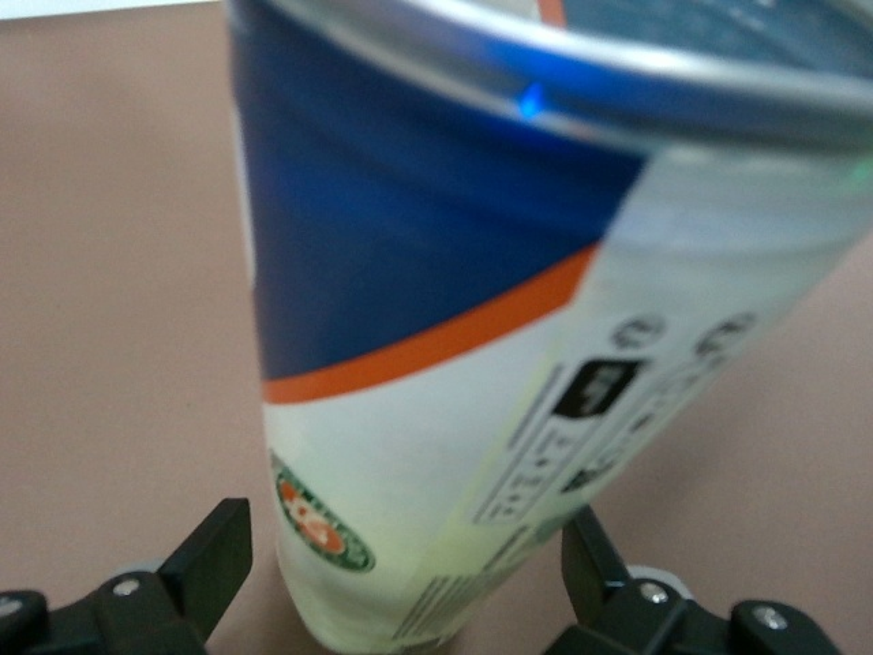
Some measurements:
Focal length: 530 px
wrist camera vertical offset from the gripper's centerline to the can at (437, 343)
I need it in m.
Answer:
up by 0.07 m
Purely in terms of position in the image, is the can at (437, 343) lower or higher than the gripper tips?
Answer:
higher
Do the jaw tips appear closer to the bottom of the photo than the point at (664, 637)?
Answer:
no
